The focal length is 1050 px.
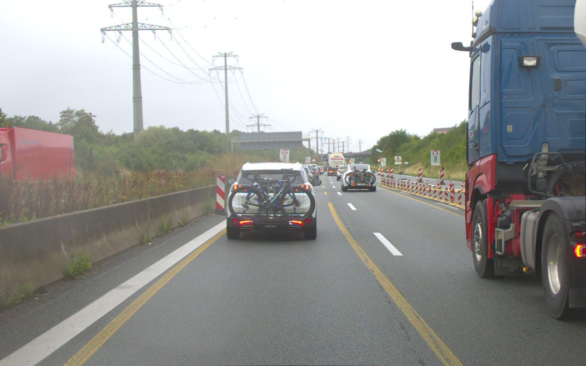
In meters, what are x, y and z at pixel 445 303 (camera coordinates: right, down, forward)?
(1.69, 1.36, 11.48)

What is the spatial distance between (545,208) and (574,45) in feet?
6.57

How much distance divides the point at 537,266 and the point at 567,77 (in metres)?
2.29

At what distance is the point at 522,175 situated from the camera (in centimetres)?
1268

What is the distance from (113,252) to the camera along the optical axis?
1620 centimetres

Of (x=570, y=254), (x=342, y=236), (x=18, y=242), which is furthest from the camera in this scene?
(x=342, y=236)

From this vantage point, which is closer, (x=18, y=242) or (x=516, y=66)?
(x=18, y=242)

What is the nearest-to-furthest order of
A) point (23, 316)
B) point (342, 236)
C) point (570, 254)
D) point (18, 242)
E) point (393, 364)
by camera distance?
point (393, 364), point (570, 254), point (23, 316), point (18, 242), point (342, 236)

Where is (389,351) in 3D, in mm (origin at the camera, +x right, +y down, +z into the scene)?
(818, 1416, 8644)

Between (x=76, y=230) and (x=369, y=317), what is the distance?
5.45 m

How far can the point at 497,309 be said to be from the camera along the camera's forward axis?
1130cm

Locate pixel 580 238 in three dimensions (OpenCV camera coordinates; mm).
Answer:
(2626, 537, 9482)

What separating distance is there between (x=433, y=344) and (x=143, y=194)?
12.9m

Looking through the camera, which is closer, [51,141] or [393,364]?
[393,364]

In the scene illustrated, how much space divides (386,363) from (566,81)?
5.77 metres

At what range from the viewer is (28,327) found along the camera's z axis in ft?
31.9

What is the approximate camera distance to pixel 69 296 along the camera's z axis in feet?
39.7

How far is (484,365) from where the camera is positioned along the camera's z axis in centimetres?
802

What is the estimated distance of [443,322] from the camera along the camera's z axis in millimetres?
10248

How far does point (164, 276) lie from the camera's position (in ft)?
46.3

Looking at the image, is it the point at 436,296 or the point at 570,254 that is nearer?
the point at 570,254

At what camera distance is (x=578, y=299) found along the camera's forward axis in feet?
32.2

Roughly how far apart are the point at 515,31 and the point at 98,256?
6.44 m
